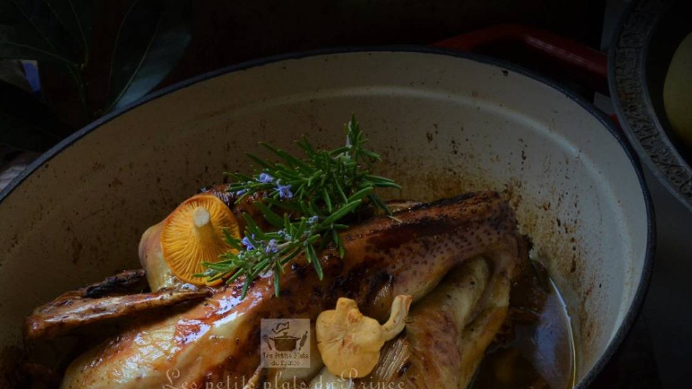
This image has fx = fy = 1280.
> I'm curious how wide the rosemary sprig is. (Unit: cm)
5.9cm
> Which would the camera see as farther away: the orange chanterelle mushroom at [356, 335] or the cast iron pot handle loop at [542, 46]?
the cast iron pot handle loop
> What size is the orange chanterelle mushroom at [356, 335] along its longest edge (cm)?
4.5cm
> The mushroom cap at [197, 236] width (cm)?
3.9cm
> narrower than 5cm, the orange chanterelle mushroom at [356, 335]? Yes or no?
yes
